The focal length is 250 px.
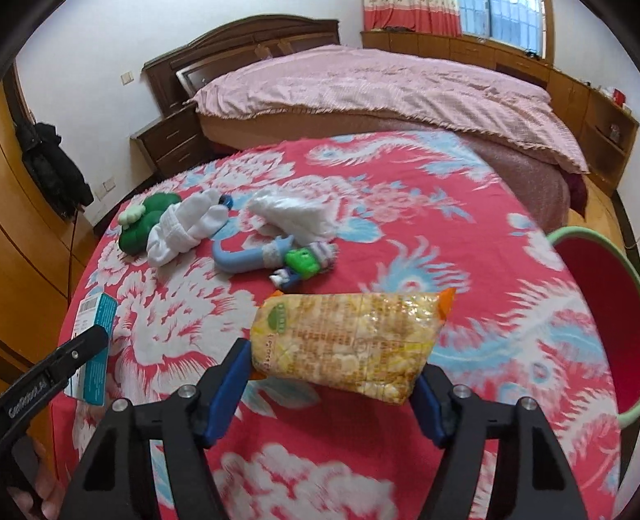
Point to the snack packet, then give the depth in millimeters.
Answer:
[346, 342], 95 millimeters

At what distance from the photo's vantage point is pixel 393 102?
25.10 inches

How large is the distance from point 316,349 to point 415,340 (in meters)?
0.040

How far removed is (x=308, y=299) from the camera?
0.111 meters

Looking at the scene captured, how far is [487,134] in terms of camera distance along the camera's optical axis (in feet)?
1.573

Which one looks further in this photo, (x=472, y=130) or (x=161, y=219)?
(x=472, y=130)

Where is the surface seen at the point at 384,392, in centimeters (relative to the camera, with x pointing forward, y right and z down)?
(8.1, 2.4, 4.8)

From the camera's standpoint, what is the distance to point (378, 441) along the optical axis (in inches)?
4.04

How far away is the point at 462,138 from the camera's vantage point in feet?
1.732

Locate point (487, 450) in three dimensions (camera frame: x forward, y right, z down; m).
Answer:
(0.083, 0.091, 0.101)

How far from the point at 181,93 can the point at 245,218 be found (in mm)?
1934

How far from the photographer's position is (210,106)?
119.3cm

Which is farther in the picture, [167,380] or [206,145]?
[206,145]

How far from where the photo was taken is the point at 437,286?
0.155 metres

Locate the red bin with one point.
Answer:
(600, 312)

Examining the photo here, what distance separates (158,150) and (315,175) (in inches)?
60.50

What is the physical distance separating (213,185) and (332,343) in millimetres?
278

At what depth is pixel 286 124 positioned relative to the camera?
0.909 metres

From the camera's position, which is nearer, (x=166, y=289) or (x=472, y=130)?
(x=166, y=289)
